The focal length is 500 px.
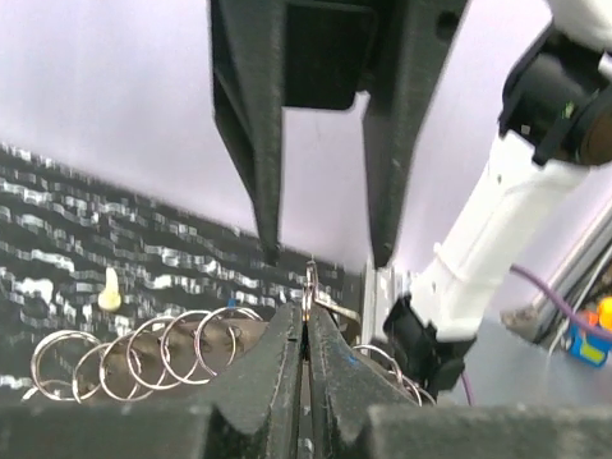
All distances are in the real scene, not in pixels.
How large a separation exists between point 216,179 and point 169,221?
0.10 metres

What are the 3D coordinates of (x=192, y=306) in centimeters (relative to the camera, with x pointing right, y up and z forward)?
(-13.9, -9.4, 61.0)

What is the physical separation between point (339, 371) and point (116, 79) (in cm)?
74.2

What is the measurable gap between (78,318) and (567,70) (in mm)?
514

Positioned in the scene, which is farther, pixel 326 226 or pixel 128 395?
pixel 326 226

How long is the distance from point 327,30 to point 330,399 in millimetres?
150

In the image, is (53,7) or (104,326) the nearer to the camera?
(104,326)

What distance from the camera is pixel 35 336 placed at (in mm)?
498

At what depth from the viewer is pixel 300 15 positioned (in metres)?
0.18

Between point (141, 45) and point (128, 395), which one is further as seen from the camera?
point (141, 45)

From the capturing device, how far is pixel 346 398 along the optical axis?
7.9 centimetres

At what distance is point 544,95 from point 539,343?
55.1cm

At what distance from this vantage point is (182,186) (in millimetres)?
802

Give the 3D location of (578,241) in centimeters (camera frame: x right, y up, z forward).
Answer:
(41.4, -1.7, 75.2)

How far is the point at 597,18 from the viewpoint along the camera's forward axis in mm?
320

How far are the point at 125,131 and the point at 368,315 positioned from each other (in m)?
0.46

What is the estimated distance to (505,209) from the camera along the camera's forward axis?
0.41 metres

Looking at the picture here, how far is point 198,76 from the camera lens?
71.5cm

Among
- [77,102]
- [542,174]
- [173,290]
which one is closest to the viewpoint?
[542,174]

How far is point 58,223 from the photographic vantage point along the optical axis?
2.155 ft

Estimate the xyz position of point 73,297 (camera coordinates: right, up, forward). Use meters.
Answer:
(-0.261, -0.076, 0.558)

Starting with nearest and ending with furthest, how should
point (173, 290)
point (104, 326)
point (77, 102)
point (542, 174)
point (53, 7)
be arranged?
point (542, 174)
point (104, 326)
point (173, 290)
point (53, 7)
point (77, 102)

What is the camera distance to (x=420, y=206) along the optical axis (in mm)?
770
